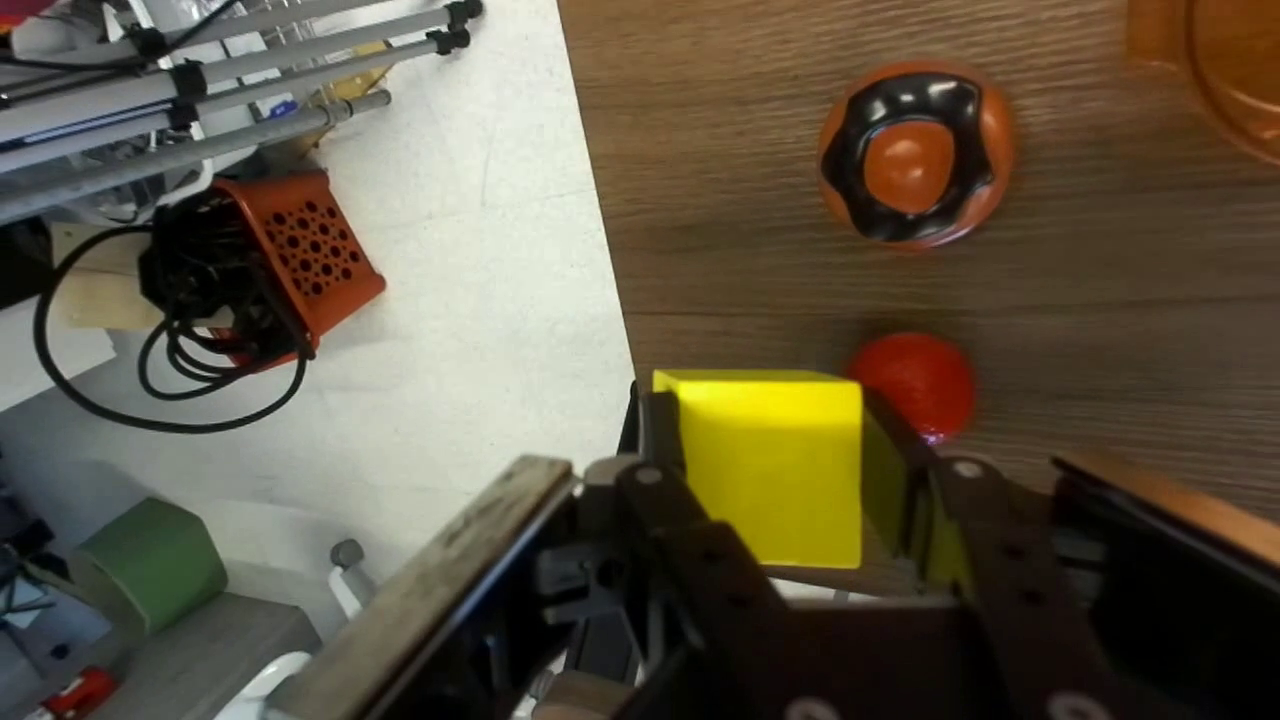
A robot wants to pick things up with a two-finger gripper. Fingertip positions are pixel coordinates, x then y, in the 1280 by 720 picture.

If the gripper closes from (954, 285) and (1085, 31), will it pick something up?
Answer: No

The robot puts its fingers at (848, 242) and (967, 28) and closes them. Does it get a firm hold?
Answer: Yes

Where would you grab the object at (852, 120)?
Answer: [[803, 100], [1034, 201]]

